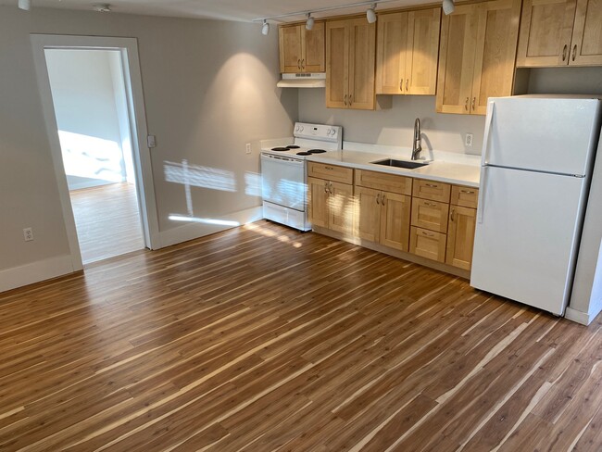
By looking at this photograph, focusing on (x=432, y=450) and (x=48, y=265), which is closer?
(x=432, y=450)

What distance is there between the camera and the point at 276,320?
11.2 feet

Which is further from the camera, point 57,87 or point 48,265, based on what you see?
point 57,87

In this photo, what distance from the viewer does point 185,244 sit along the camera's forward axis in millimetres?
5078

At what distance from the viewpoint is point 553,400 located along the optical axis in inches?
100

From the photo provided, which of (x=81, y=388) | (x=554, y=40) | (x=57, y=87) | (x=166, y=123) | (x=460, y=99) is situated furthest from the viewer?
(x=57, y=87)

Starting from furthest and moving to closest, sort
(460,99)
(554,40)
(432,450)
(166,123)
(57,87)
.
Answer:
(57,87) > (166,123) > (460,99) > (554,40) > (432,450)

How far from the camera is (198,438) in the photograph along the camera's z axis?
2311mm

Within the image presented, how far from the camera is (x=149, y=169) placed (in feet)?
15.3

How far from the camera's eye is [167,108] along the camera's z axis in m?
4.69

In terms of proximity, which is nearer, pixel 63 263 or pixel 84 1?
pixel 84 1

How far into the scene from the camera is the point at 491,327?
329 centimetres

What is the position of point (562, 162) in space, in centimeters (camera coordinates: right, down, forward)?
(180, -44, 309)

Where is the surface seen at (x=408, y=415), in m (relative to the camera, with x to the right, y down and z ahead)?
(0.59, 1.03, 2.45)

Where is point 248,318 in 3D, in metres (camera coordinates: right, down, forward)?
(-0.40, 0.71, 3.48)

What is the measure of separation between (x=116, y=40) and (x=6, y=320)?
8.57ft

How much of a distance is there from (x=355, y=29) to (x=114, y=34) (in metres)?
2.33

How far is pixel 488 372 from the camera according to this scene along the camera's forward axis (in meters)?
2.79

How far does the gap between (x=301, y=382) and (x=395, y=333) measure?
851 mm

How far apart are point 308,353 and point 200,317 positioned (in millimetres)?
980

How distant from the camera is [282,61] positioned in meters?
5.45

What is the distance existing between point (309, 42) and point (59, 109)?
4.38 meters

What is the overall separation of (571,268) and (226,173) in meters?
3.65
